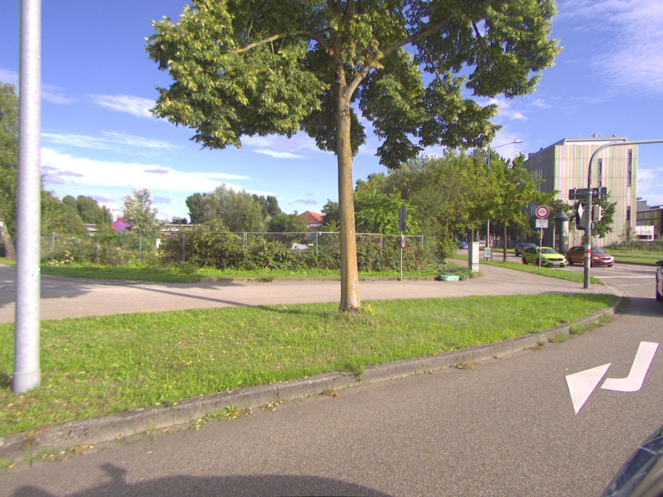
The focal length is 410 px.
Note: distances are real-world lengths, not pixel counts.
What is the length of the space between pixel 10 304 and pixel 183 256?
12.4 m

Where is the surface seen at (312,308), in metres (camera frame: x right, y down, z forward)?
(-0.42, 1.23, 8.82)

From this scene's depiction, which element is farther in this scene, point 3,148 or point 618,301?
point 3,148

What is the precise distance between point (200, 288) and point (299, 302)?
337 cm

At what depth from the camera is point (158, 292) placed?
1032 cm

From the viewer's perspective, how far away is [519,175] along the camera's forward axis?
30.5 metres

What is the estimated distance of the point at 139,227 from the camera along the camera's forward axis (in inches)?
2814

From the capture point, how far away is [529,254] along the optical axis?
32.9 metres

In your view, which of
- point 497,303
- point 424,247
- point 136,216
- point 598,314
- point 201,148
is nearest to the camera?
point 201,148

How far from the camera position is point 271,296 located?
34.2 ft

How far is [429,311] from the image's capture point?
28.8 feet

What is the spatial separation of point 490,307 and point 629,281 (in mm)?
12584

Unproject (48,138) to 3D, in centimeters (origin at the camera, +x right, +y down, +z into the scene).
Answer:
(-270, -101, 384)

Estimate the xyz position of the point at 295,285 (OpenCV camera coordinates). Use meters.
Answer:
(-1.12, 1.10, 12.58)

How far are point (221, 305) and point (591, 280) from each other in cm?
1666

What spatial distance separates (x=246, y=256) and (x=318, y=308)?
35.5 ft

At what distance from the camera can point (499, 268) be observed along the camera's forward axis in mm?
24106

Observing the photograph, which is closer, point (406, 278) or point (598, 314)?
point (598, 314)

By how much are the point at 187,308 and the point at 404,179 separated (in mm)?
23372

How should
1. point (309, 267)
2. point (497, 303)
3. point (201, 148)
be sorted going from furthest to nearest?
point (309, 267) → point (497, 303) → point (201, 148)

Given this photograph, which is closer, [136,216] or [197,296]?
[197,296]

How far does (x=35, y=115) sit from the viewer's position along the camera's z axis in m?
3.83

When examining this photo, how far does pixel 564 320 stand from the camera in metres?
8.04
